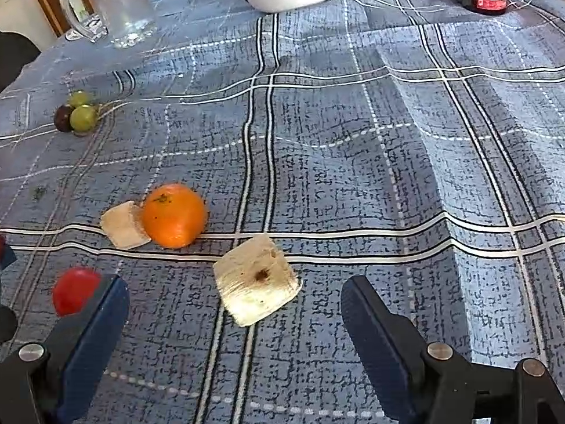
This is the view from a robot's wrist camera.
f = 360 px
Jaw opening for the orange near (173, 214) (m)?
I'd put it at 0.035 meters.
How wide must the gripper open to fit around the pale chunk near (254, 277) (m)?
0.030 meters, roughly.
Can you see whether the pale chunk near (254, 277) or the orange near (173, 214) is farther from the camera?
The more distant is the orange.
Measure the pale chunk near (254, 277) to the orange near (173, 214), straight line. [m]
Roughly 0.065 meters in a straight line.
Depth of the tomato near (77, 285) from the viewer (m)?
Looks like 0.166 meters.
